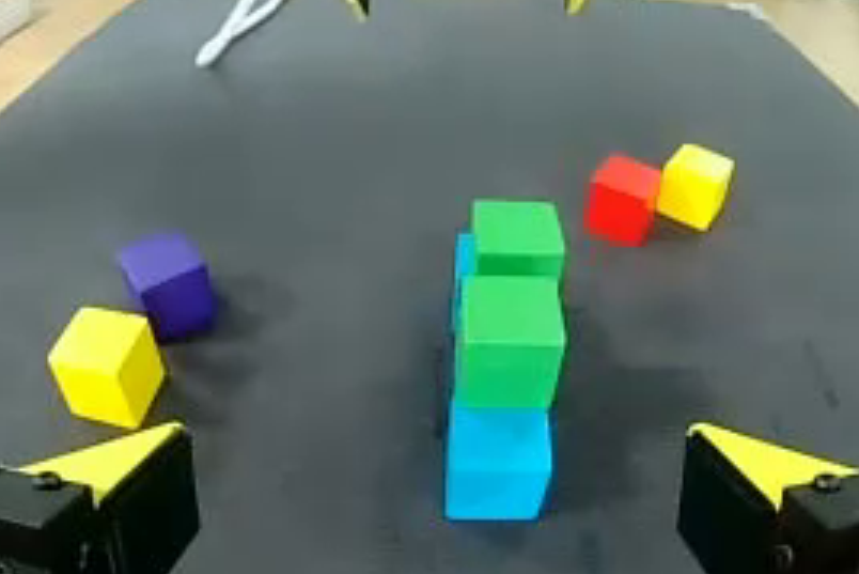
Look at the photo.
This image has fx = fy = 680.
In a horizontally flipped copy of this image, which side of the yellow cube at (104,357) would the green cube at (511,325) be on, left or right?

left

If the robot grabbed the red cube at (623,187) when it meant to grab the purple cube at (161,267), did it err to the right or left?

right

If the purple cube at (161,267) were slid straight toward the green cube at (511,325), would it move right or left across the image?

right

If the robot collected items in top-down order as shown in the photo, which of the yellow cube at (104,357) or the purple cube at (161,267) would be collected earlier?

the purple cube

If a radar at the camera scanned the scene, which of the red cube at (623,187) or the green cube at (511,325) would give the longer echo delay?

the red cube

